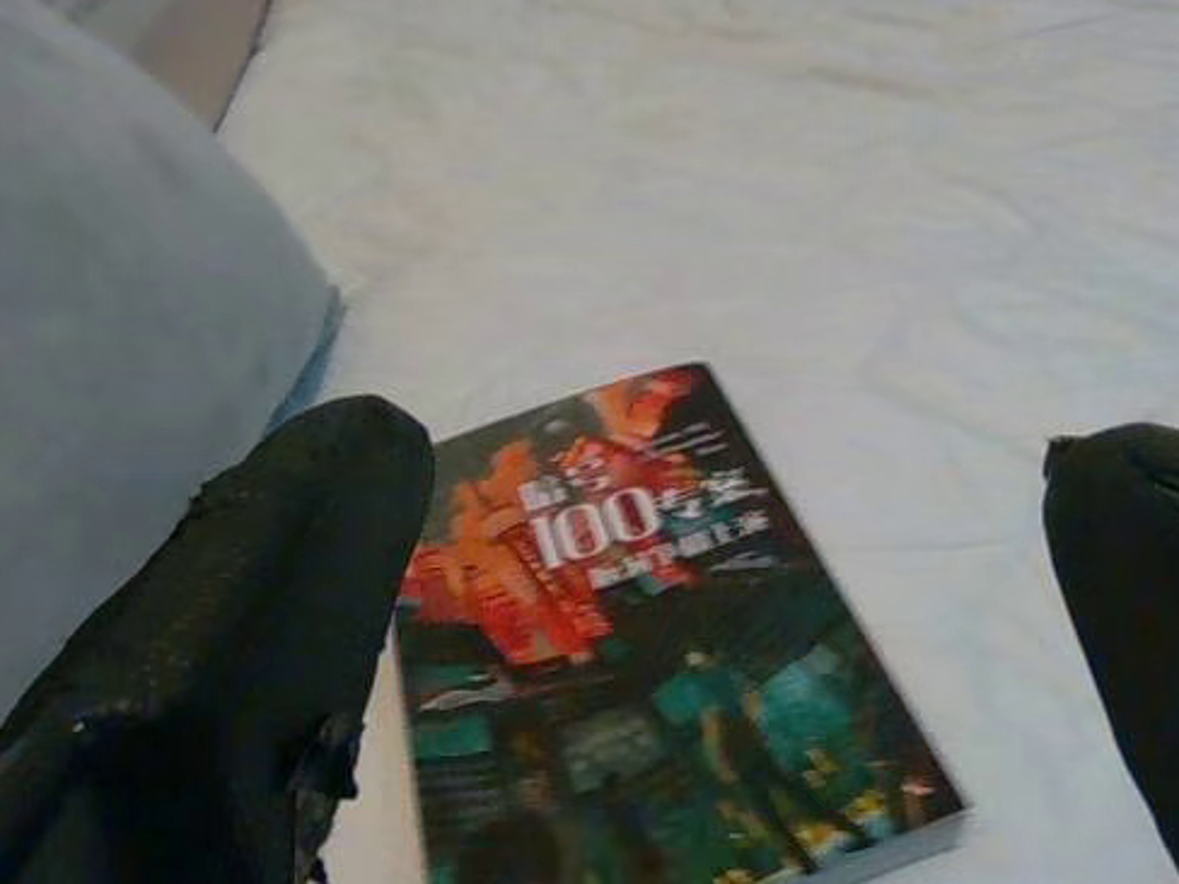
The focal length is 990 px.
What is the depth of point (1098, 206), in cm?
52.0
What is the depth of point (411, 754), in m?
0.299
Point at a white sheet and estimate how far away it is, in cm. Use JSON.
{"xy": [972, 189], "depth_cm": 54.7}
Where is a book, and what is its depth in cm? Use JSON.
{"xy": [670, 747], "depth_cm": 29.3}
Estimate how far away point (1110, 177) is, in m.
0.541
